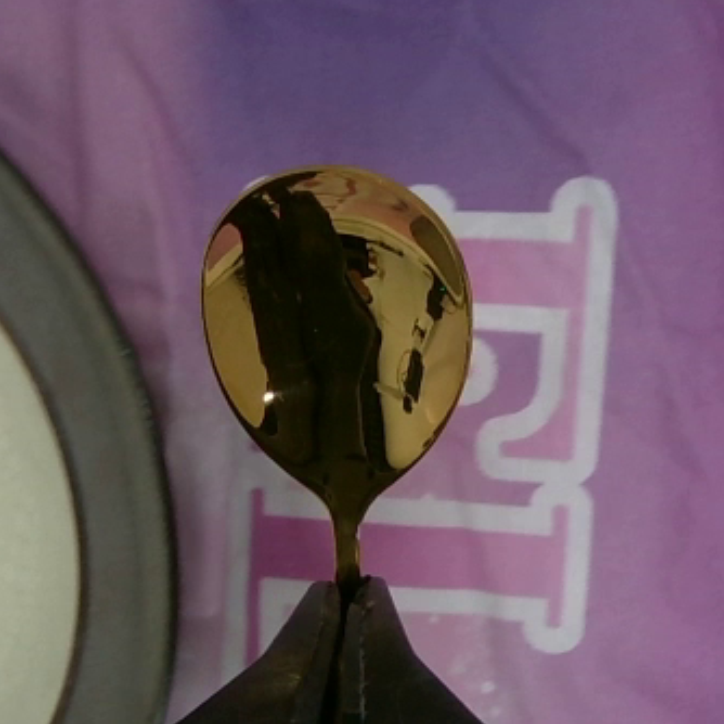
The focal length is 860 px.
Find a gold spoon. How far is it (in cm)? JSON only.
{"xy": [337, 280], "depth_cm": 12.2}
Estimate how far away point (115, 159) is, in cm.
17.3
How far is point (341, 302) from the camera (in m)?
0.122
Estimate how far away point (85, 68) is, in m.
0.170
